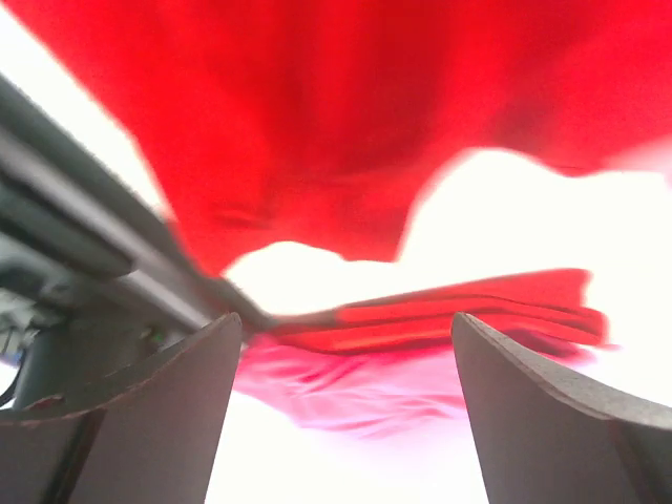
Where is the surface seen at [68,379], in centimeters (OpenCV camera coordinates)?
(-13.1, 5.7, 18.8)

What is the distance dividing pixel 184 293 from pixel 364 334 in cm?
10.9

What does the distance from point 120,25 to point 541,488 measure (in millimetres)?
143

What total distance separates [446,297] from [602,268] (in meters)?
0.094

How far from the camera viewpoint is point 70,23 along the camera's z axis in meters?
0.100

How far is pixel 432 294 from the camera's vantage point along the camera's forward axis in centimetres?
24.2

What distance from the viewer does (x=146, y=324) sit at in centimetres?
22.4

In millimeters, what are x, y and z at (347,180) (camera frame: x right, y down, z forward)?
(1, -31, 159)

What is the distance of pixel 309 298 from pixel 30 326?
0.470 feet

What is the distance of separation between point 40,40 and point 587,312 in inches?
10.65

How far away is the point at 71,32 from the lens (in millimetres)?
101

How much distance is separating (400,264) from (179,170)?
118mm

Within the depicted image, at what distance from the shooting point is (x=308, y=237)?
0.622 feet

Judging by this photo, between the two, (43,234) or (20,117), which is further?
(43,234)

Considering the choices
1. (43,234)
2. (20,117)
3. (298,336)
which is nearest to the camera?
(20,117)

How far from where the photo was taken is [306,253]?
200mm

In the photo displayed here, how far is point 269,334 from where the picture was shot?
25.2cm

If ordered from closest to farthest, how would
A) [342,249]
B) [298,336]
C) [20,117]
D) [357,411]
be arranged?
[20,117], [342,249], [298,336], [357,411]

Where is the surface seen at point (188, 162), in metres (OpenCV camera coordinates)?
(-0.057, -0.035, 0.146)

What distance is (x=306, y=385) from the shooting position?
0.886 ft

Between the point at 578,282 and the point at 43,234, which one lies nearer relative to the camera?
the point at 43,234

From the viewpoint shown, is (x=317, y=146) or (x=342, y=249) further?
(x=342, y=249)

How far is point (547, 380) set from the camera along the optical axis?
0.259 ft
